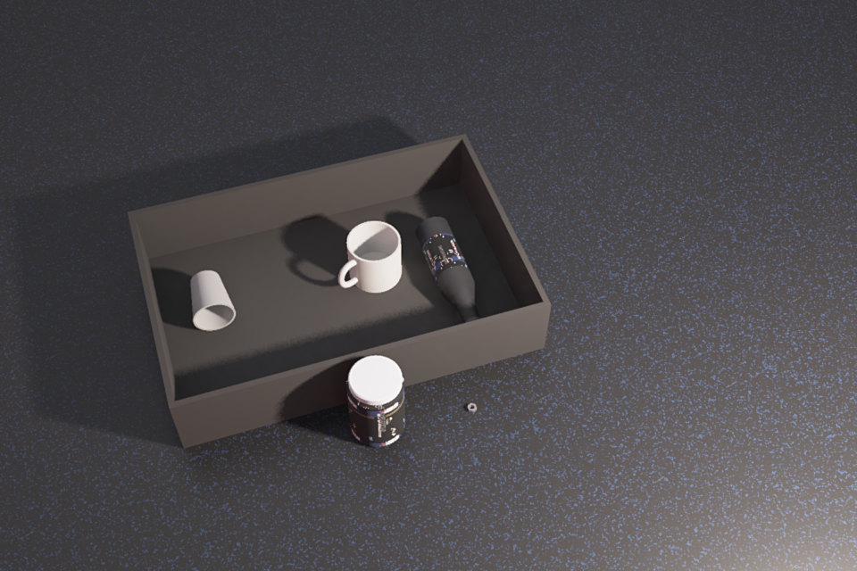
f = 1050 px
Query: which is deeper the mug near column 372, row 248 or the spot at column 87, row 481
Result: The mug near column 372, row 248
Query: Figure out whether the jar near column 376, row 401 or the bottle near column 448, row 266 is nearer the camera.
Result: The jar
Query: What's the spatial distance between the jar near column 376, row 401 and the bottle near column 448, row 266? No need to be exact. Say it as you would aloud.
Result: Thirty-four centimetres
Query: Please report the distance between the lens and the spot at column 642, row 344. No need to be exact. Say it as you would aloud.
Result: One hundred seventy-four centimetres
